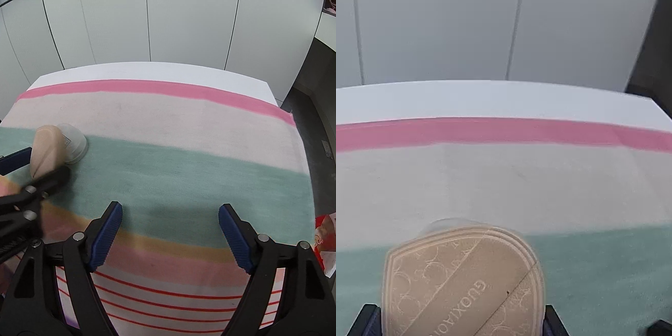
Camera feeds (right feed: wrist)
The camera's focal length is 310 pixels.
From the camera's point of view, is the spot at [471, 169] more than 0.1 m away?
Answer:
yes
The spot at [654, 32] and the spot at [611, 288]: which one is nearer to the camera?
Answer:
It looks like the spot at [611, 288] is nearer.
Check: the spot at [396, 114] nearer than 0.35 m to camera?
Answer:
yes
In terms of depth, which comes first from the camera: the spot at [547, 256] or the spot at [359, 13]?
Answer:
It looks like the spot at [547, 256] is nearer.
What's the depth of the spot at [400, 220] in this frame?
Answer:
Maybe 0.157 m.
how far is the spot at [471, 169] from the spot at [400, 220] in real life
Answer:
approx 0.059 m
